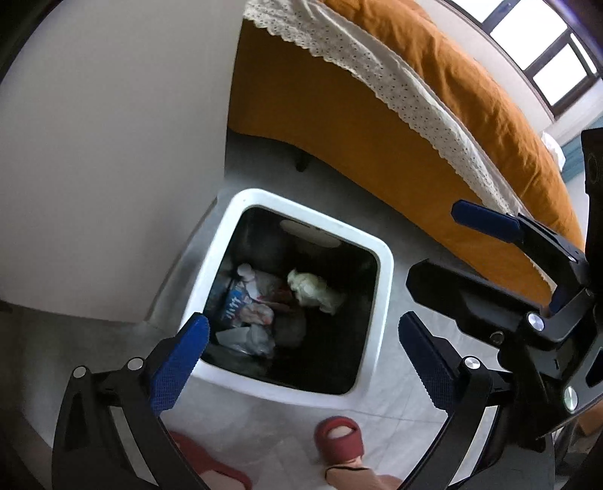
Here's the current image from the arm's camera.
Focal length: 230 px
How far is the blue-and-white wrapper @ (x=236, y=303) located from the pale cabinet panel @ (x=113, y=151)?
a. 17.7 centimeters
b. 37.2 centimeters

b. 37.2 centimeters

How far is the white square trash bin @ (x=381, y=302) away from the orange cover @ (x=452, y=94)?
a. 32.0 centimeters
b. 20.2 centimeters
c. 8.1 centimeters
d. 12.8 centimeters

a. 32.0 centimeters

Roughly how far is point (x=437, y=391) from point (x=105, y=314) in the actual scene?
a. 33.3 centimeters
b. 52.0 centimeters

a. 33.3 centimeters

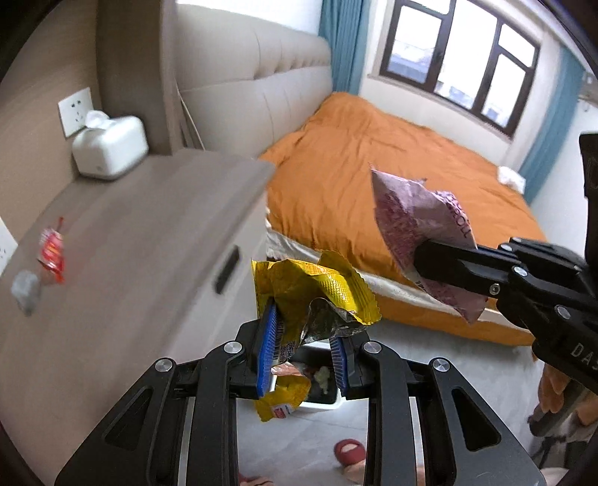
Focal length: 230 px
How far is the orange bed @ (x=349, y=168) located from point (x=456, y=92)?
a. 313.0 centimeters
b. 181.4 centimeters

b. 181.4 centimeters

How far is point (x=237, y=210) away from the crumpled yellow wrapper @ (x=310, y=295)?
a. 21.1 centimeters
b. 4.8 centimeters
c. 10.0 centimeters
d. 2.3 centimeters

a. 21.1 centimeters

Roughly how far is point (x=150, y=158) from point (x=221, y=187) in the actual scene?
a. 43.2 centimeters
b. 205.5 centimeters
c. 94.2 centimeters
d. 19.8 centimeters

d. 19.8 centimeters

